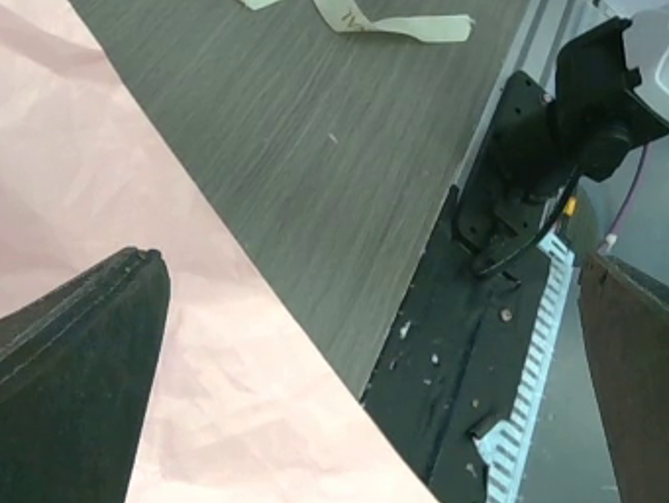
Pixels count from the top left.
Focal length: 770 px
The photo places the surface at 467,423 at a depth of 20 inches.
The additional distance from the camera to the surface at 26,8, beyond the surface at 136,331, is 6 inches.
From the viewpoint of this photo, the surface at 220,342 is 16 inches away.
